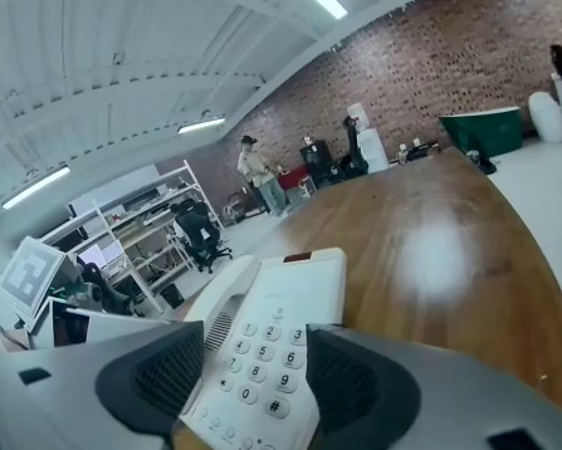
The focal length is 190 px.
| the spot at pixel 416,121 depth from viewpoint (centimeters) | 232.9 |
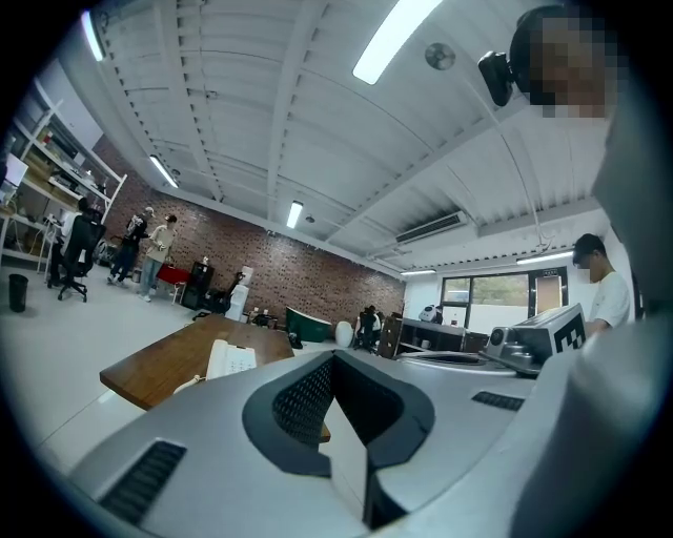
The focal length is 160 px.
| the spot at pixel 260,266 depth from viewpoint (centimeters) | 353.9 |
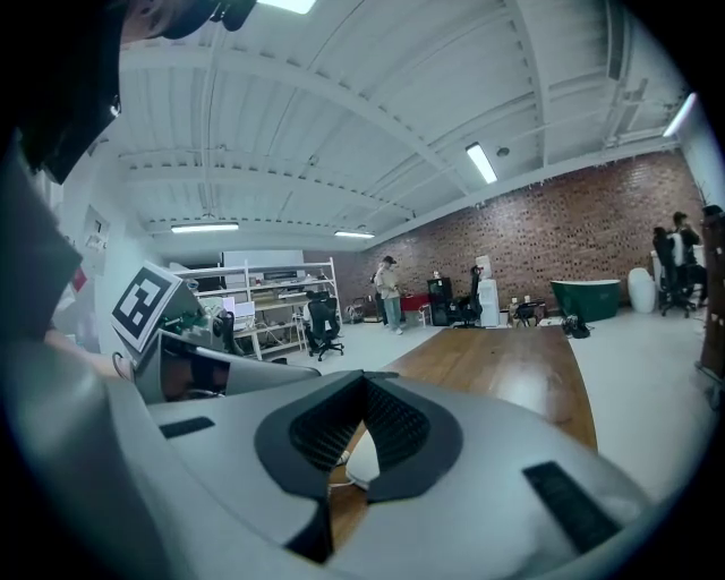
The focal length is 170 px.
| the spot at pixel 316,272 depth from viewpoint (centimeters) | 459.4 |
